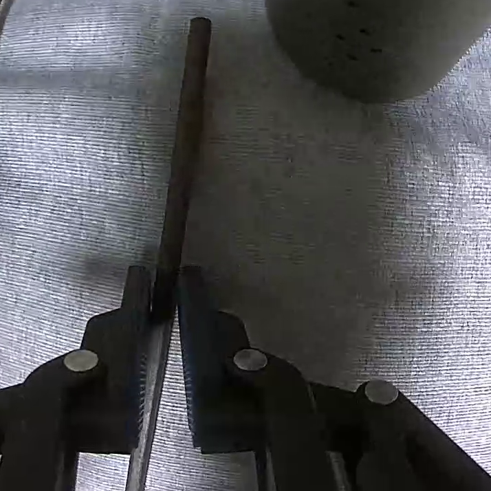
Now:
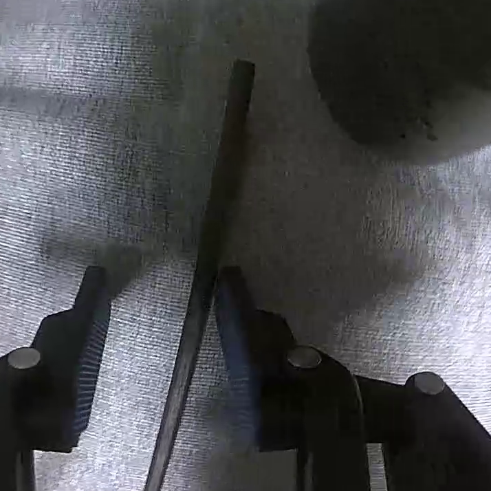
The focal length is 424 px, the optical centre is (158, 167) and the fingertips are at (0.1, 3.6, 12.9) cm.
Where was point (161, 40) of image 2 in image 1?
[133, 17]
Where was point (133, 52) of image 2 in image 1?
[108, 28]
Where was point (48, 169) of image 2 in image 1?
[34, 135]
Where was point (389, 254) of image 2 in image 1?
[367, 190]
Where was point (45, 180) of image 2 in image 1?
[32, 146]
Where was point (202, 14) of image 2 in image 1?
out of view
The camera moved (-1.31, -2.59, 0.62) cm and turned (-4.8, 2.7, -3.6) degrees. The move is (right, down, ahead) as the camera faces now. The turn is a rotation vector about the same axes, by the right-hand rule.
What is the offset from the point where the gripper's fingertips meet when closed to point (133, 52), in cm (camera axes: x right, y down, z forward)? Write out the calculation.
Match in image 1: (108, 28)
Lens distortion: small
Without the rotation = (108, 28) rotated by (4.8, -2.7, 3.6) degrees = (96, -17)
Disparity in y = -17 - 52 = -69 px
Pixels from centre = -17 - 167 = -184 px
Depth = (focal length * move down - pixels from centre * move ahead) / disparity = (424 * (-2.59) - (-184) * 0.62) / (-69) = (-1098.16 - (-114.08)) / (-69) = -984.08 / (-69) = 14.3 cm
Right of the camera = (x - centre x) * depth / focal length = (133 - 158) * 14.3 / 424 = -0.8 cm
Down from the camera = (y - centre y) * depth / focal length = (52 - 167) * 14.3 / 424 = -3.9 cm
Offset = (right, down, depth) - fingertips = (-0.8, -3.9, 14.3) - (0.1, 3.6, 12.9) = (-0.9, -7.5, 1.4) cm
Is that point where the fingertips would close? no
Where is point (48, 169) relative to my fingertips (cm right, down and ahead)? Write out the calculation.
Match in image 1: (34, 135)
Lens distortion: small
Without the rotation = (34, 135) rotated by (4.8, -2.7, 3.6) degrees = (14, 90)
Disparity in y = 90 - 169 = -79 px
Pixels from centre = 90 - 167 = -77 px
Depth = (focal length * move down - pixels from centre * move ahead) / disparity = (424 * (-2.59) - (-77) * 0.62) / (-79) = (-1098.16 - (-47.74)) / (-79) = -1050.42 / (-79) = 13.3 cm
Right of the camera = (x - centre x) * depth / focal length = (48 - 158) * 13.3 / 424 = -3.5 cm
Down from the camera = (y - centre y) * depth / focal length = (169 - 167) * 13.3 / 424 = 0.1 cm
Offset = (right, down, depth) - fingertips = (-3.5, 0.1, 13.3) - (0.1, 3.6, 12.9) = (-3.6, -3.5, 0.4) cm
Is that point where the fingertips would close? no
